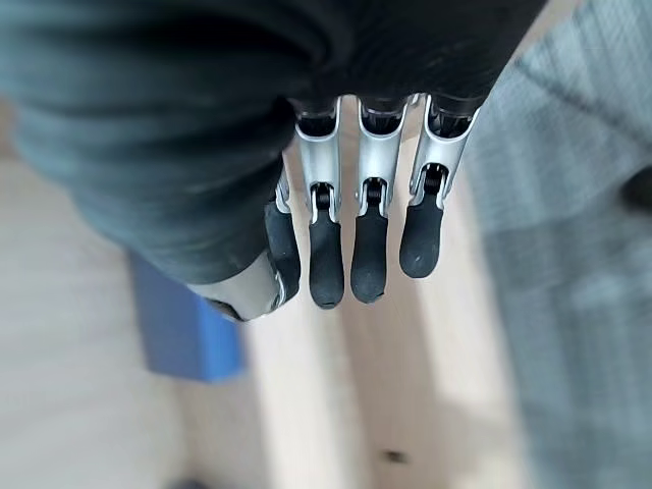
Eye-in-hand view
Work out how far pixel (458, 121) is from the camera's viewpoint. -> Approximately 10.0 centimeters
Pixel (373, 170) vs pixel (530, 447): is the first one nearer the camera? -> Yes
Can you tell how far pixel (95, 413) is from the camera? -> Approximately 43.0 centimeters
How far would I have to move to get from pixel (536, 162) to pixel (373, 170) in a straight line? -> Approximately 56.0 centimeters
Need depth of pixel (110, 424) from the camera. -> Approximately 44.0 centimeters
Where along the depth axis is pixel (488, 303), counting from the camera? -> Approximately 59.9 centimeters
